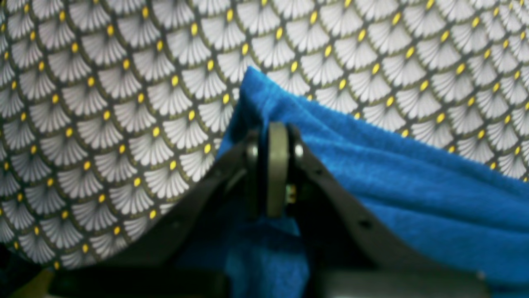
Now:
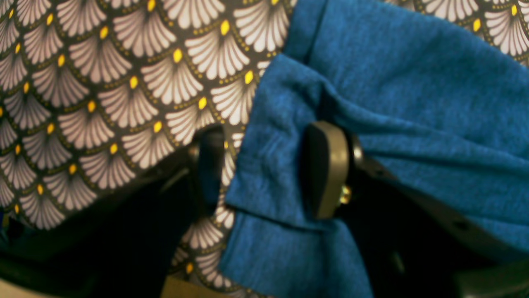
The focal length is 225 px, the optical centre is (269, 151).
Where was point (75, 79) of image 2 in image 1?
[79, 146]
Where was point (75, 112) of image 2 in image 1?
[72, 170]
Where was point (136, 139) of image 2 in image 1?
[119, 191]
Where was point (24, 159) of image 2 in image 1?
[25, 205]
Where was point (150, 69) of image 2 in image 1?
[135, 140]
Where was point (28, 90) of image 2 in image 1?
[35, 151]
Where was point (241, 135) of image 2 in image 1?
hidden
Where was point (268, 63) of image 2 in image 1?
[221, 139]
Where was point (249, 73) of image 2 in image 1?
[208, 145]
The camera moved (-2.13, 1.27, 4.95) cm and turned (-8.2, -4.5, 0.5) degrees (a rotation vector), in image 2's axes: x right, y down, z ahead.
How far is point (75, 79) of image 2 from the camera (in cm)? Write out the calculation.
In image 1: (79, 146)
Lens distortion: small
Without the rotation = (79, 146) rotated by (8.2, 4.5, -0.5) degrees = (105, 116)
Parallax in y = 116 - 79 = 37 px
Pixels from centre = 116 - 151 = -35 px
Depth = (focal length · move down - pixels from centre · move ahead) / parallax = (225 · 1.27 - (-35) · 4.95) / 37 = (285.75 - (-173.25)) / 37 = 459 / 37 = 12.4 cm
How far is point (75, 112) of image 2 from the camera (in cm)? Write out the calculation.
In image 1: (72, 170)
Lens distortion: small
Without the rotation = (72, 170) rotated by (8.2, 4.5, -0.5) degrees = (102, 139)
Parallax in x = 102 - 75 = 27 px
Pixels from centre = 102 - 269 = -167 px
Depth = (focal length · move right - pixels from centre · move ahead) / parallax = (225 · (-2.13) - (-167) · 4.95) / 27 = (-479.25 - (-826.65)) / 27 = 347.4 / 27 = 12.9 cm
